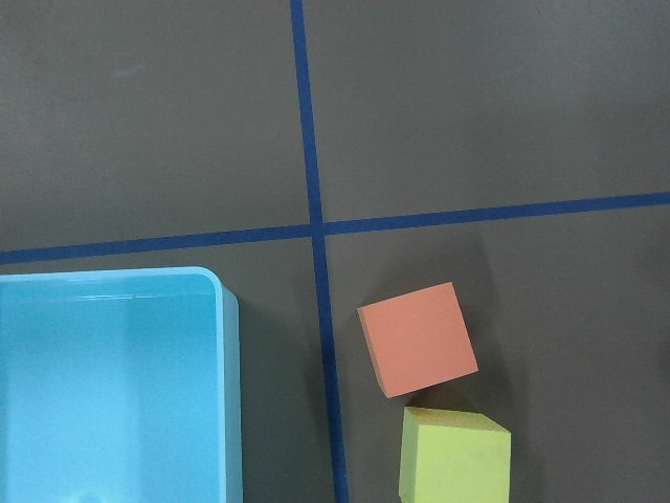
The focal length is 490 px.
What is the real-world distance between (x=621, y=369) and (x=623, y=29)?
0.915 ft

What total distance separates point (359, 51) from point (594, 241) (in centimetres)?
24.2

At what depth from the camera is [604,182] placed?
1.281 feet

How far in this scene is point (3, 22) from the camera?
399 mm

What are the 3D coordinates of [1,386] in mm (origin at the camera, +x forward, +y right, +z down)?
(364, -251, 99)

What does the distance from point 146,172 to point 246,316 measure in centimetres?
14.0

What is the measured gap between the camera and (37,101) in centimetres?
39.1

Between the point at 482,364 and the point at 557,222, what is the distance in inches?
5.00

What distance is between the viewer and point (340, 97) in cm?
39.5

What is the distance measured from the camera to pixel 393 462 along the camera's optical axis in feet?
1.20

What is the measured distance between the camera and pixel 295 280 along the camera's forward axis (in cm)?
37.8

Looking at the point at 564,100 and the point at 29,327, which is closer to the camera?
the point at 29,327

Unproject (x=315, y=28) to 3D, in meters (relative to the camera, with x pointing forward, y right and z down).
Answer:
(0.401, -0.016, -0.186)

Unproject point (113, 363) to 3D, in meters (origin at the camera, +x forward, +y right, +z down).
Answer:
(0.367, -0.167, 0.082)

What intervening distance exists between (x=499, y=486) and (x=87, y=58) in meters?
0.44

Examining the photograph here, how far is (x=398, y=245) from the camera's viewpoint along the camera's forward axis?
15.06 inches

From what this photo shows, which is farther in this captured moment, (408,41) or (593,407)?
(408,41)

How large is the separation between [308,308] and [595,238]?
233 mm

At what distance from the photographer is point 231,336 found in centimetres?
32.3

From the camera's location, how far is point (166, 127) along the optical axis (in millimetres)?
390
